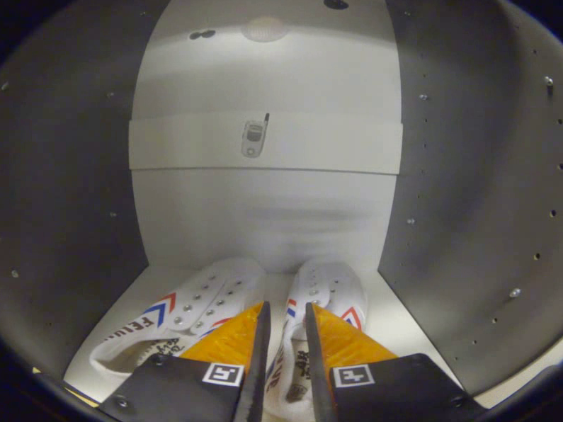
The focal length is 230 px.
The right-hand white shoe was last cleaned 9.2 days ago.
The point at (413, 306) or the spot seen at (476, 183): which one is farther away from the camera? the point at (413, 306)
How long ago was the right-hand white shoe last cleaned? 9.2 days ago
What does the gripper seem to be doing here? Handling a pair of shoes
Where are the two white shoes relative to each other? They sit next to each other on the pale floor, in front of the back panel.
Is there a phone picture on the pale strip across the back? Yes, there's a small grey cell phone graphic on it.
depth from camera for the shelf strip seen at (334, 144)
Report lengths in centimetres. 25.0 centimeters
